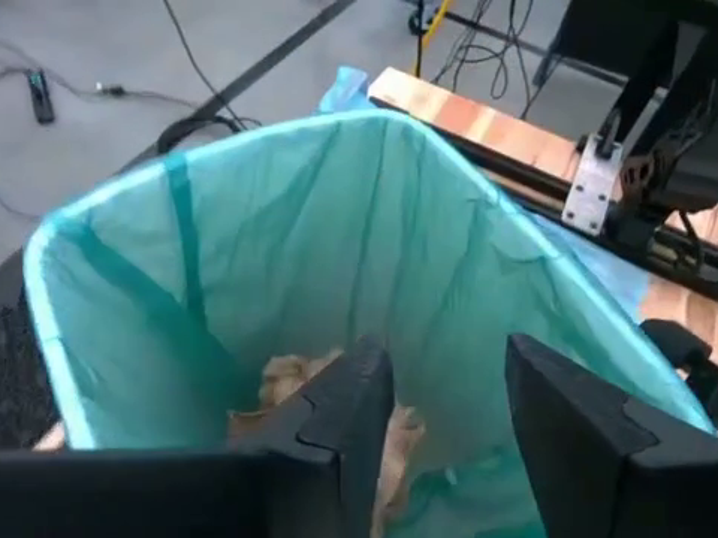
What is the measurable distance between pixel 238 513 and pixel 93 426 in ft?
0.441

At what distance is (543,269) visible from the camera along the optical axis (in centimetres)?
19.8

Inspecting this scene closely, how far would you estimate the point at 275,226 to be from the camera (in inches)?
10.24

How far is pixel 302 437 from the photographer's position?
6.2 centimetres

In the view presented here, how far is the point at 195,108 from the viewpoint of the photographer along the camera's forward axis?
2004mm

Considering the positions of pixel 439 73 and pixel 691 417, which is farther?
pixel 439 73

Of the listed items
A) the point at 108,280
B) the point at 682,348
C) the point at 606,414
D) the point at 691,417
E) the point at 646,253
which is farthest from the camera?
the point at 646,253

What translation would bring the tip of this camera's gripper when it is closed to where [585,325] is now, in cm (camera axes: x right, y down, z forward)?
(7.0, 0.2, 7.9)

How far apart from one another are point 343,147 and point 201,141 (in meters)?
1.786

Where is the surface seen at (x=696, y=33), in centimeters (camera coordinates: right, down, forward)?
(55.6, -39.0, 74.3)

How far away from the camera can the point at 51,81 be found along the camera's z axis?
205.2cm

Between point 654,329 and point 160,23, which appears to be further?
point 160,23

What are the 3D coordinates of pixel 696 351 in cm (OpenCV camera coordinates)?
(22.2, 5.5, 29.5)

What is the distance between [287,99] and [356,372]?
83.58 inches

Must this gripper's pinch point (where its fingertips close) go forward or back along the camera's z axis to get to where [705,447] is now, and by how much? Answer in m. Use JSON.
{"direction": "back", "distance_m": 0.053}

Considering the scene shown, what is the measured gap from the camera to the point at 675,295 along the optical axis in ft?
1.804

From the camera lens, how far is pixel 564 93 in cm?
216.3

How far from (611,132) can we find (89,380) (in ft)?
2.300

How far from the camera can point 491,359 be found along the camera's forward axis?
0.239 metres

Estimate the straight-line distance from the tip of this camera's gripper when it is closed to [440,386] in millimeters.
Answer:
180

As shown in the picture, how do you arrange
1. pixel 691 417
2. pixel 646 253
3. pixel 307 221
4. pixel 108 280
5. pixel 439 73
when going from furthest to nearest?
1. pixel 439 73
2. pixel 646 253
3. pixel 307 221
4. pixel 108 280
5. pixel 691 417

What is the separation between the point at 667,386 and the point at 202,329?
22.6 centimetres

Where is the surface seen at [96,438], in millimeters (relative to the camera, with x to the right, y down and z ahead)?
(-75, 49, 146)

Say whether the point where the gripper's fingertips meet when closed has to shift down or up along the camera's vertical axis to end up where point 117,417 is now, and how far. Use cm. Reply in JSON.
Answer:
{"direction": "down", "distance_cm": 3.0}

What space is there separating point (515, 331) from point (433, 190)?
0.258ft

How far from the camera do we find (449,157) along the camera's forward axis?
0.222 metres
